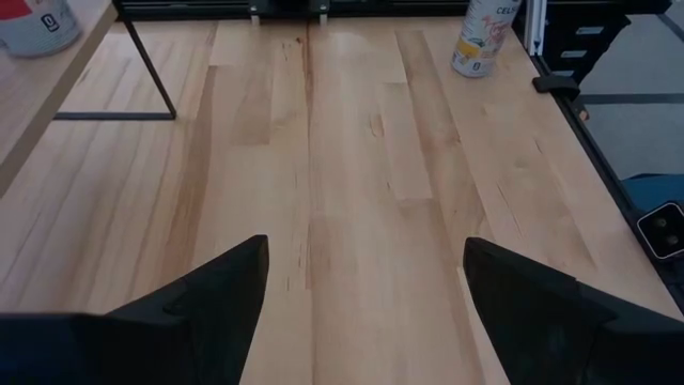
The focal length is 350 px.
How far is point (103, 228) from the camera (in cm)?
34.0
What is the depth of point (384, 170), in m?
0.391
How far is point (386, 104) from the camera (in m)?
0.450
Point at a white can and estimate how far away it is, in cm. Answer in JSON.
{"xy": [490, 15], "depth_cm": 40.9}
